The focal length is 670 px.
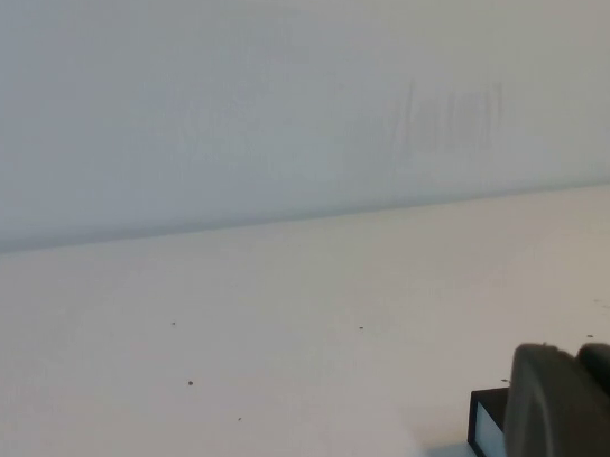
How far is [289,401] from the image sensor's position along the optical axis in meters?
0.428

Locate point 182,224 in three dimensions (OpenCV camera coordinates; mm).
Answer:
(-127, -4, 702)

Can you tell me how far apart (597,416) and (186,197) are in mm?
629

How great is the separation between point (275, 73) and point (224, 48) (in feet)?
0.175

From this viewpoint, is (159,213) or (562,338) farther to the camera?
(159,213)

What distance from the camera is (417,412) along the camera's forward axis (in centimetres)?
40.9

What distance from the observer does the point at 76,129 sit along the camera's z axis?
640 mm

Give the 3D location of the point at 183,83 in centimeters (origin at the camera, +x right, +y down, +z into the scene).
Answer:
(-11.4, -13.7, 64.4)

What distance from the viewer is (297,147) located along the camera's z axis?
0.696m

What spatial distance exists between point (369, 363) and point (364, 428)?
0.071 m

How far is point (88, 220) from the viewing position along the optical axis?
67.9 cm

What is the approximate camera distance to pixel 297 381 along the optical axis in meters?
0.448

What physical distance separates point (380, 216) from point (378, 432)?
1.201 ft

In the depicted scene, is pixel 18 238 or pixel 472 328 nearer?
pixel 472 328

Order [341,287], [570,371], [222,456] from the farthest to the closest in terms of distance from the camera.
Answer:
[341,287], [222,456], [570,371]

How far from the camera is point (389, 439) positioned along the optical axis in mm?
387

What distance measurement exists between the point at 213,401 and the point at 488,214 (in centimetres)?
40.5

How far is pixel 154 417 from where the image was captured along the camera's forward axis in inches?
16.47

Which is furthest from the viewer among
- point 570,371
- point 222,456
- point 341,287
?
point 341,287

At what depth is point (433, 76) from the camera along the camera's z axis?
27.45 inches

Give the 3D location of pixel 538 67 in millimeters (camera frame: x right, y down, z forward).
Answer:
(245, -168, 720)

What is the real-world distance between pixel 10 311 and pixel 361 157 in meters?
0.369

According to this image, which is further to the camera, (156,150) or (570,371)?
(156,150)
